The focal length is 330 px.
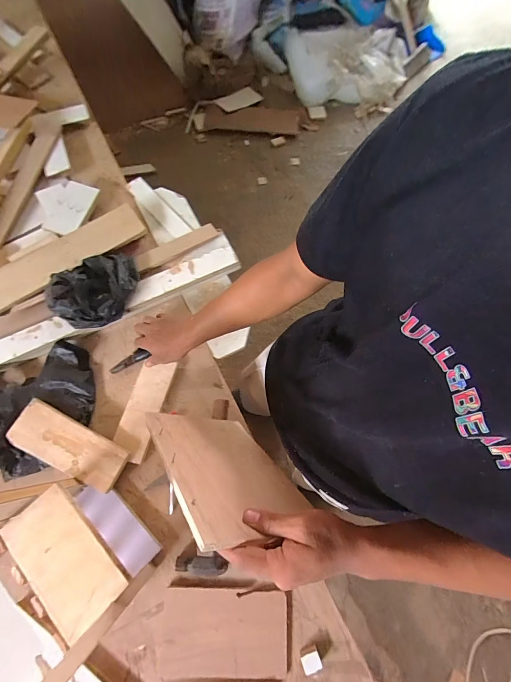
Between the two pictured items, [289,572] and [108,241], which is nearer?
[289,572]

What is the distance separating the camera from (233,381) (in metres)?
1.489

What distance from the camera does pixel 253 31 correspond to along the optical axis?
7.087 feet

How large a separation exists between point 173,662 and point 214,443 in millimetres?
389

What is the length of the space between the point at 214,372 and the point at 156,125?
1.916 m

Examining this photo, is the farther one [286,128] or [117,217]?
[286,128]

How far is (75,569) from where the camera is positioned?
0.446 m

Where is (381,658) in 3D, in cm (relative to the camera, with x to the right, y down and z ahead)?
(47.3, 119.6, 124.5)

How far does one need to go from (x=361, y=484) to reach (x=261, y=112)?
92.85 inches

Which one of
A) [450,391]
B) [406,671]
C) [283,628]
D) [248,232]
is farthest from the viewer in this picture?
[248,232]

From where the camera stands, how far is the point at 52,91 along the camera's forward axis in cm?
100.9

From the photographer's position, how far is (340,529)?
343 millimetres

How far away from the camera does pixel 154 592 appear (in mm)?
585

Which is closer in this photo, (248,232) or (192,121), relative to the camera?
(248,232)

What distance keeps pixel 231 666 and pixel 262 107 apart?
259.7cm

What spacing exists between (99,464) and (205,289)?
0.426 m

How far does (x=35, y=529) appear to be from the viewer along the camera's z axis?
1.523ft

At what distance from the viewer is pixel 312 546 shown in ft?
1.055

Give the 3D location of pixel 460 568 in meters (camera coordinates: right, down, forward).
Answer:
(0.205, 0.228, 0.330)

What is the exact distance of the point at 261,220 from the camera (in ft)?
5.903

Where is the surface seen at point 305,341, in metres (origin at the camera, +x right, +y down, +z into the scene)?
(0.079, 0.001, 0.522)

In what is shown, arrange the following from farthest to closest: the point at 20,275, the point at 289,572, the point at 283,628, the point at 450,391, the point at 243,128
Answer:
the point at 243,128, the point at 20,275, the point at 283,628, the point at 289,572, the point at 450,391

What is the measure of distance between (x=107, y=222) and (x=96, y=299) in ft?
0.642
